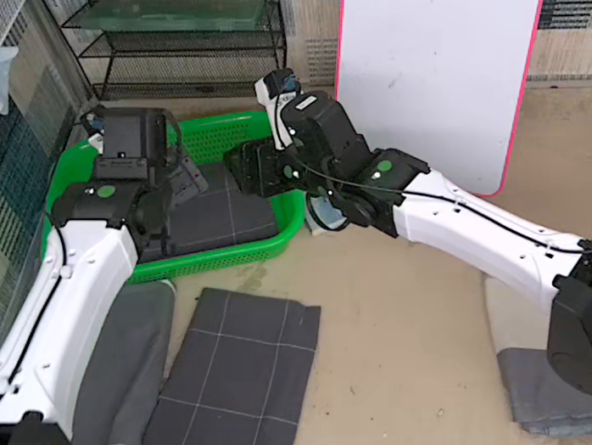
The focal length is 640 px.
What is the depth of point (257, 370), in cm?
88.4
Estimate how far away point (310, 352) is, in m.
0.898
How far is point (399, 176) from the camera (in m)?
0.666
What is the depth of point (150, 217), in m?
0.597
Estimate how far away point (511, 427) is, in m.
0.842
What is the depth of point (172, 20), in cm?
95.7
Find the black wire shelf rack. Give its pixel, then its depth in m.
(211, 27), 0.953 m
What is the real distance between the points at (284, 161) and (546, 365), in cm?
36.1
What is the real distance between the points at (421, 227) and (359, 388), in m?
0.366
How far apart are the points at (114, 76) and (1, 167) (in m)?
0.243
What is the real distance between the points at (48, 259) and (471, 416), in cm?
58.0
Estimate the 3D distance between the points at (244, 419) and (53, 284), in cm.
42.8
